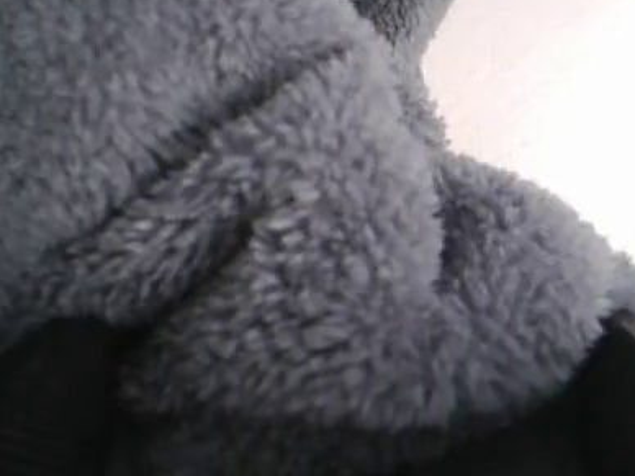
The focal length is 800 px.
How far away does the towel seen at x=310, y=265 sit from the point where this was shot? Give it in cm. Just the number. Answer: 9.5
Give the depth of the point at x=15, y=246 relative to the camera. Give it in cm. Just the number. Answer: 9.7
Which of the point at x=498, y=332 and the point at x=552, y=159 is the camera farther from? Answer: point at x=552, y=159
